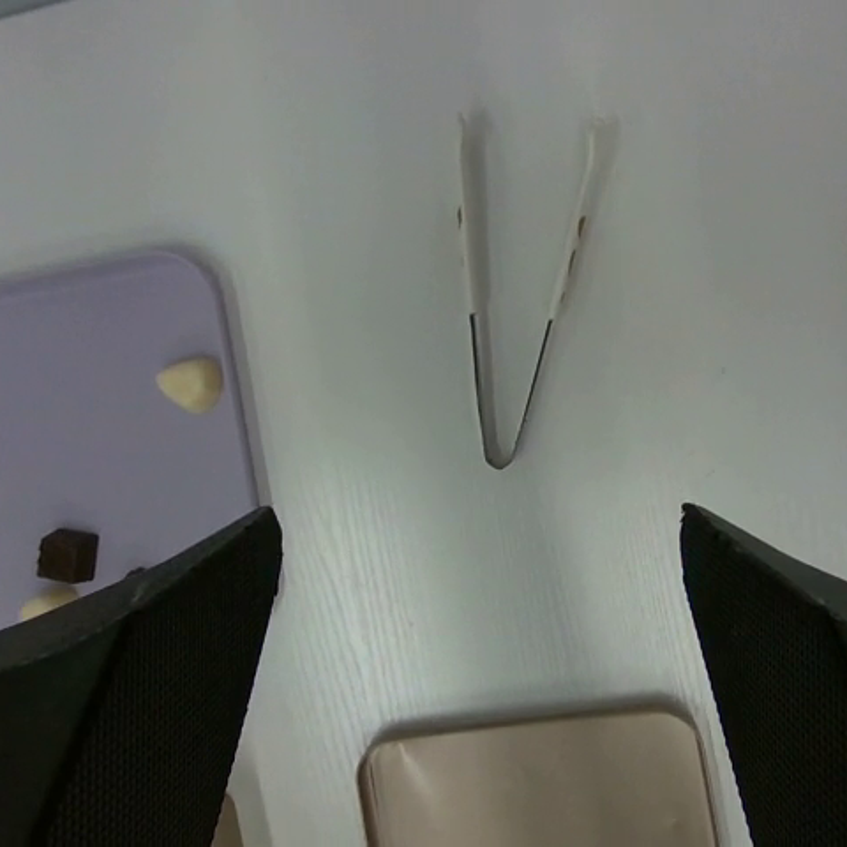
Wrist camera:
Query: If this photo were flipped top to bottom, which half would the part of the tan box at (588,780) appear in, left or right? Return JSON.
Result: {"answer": "right"}
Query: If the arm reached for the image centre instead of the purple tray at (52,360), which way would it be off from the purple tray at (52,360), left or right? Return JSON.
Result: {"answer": "right"}
